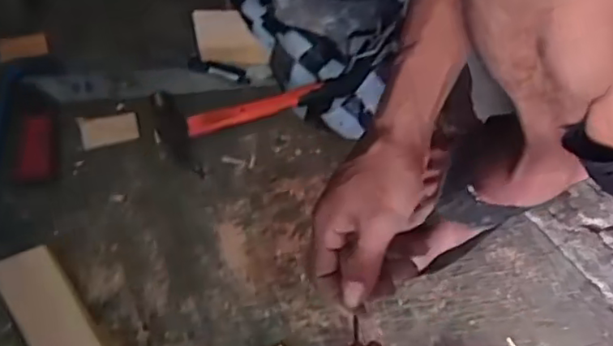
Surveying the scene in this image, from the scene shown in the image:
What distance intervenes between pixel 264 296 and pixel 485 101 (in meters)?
0.309

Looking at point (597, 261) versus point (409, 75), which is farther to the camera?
point (597, 261)

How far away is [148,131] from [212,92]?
81 millimetres

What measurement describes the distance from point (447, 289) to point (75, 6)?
0.514m

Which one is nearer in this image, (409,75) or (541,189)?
(409,75)

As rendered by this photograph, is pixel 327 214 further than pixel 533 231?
No

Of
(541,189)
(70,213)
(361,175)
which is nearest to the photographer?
(361,175)

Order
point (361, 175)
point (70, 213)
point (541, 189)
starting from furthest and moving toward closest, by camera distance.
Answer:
point (70, 213) → point (541, 189) → point (361, 175)

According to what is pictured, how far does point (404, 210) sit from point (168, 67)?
0.368 metres

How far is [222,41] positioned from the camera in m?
0.664

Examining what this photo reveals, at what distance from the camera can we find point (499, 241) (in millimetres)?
603

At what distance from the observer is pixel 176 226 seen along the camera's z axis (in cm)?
60.3

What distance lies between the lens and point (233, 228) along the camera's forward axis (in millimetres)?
604

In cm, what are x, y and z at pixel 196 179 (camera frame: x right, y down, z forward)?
(-11.4, 0.6, 62.4)

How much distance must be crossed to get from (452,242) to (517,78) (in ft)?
0.761

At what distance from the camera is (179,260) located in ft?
1.936

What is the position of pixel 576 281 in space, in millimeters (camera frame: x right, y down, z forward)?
(265, 106, 590)

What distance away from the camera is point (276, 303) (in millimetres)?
580

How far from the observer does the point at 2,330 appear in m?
0.562

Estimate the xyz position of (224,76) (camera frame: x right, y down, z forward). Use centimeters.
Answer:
(-9.0, -10.5, 65.8)

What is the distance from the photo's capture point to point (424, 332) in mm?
571

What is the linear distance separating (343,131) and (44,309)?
13.23 inches

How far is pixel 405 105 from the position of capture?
420 mm
